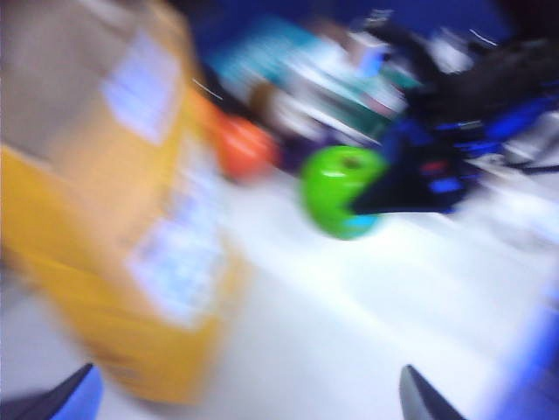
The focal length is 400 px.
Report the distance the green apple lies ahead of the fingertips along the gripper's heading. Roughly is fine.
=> 22 centimetres
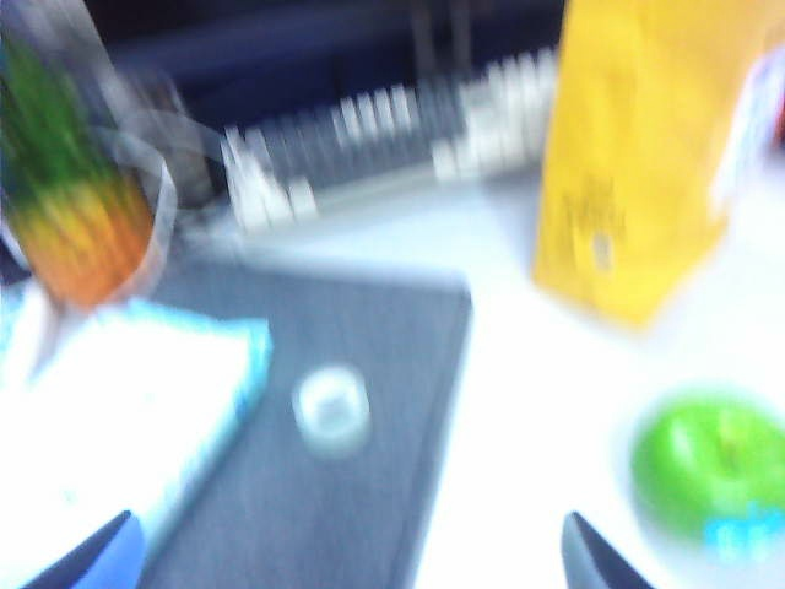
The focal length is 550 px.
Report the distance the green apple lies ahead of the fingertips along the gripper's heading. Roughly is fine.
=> 13 centimetres
